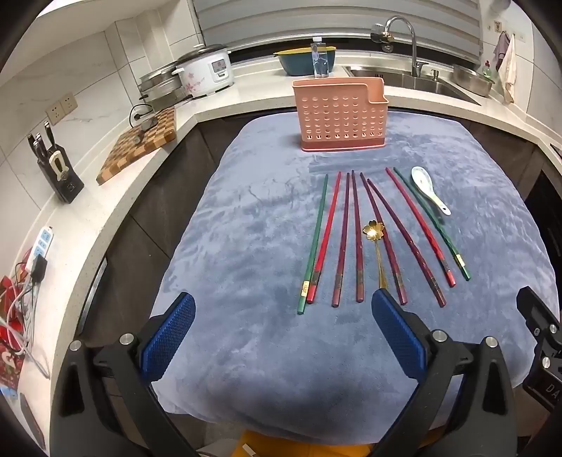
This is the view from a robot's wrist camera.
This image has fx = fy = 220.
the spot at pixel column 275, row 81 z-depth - 0.73 metres.
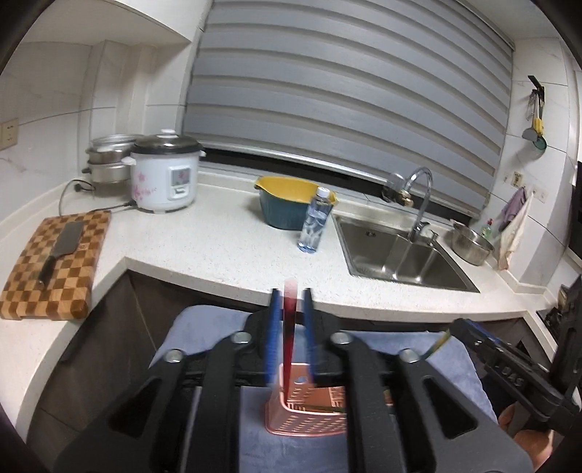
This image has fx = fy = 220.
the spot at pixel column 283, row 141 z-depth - 0.88 metres.
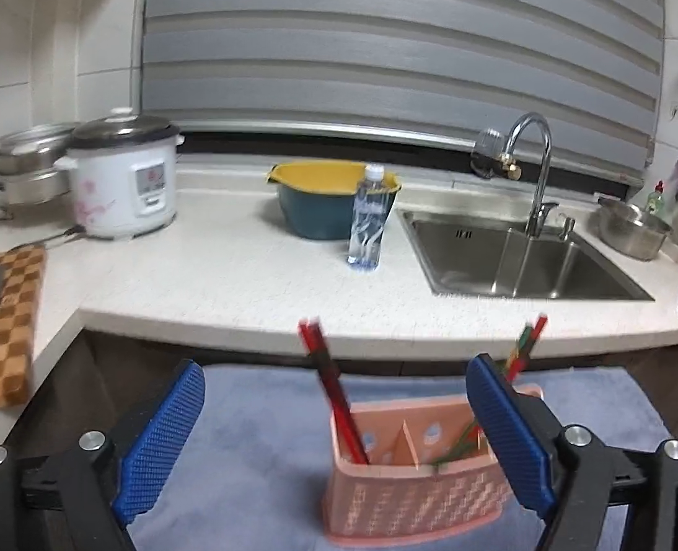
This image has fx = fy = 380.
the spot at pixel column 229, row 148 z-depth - 1.01 metres.
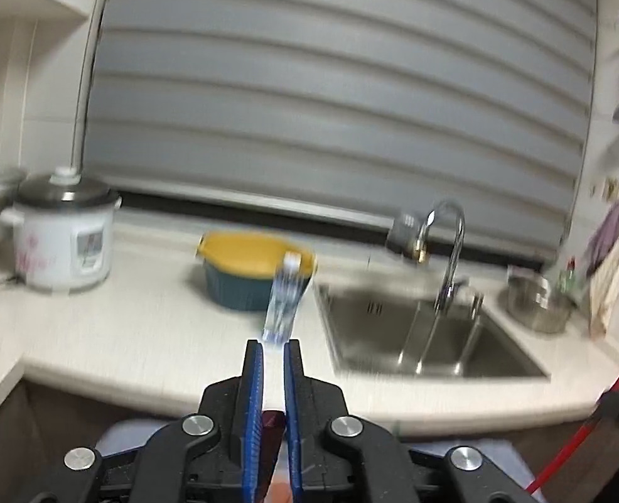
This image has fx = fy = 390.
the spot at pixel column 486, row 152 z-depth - 1.11 metres.
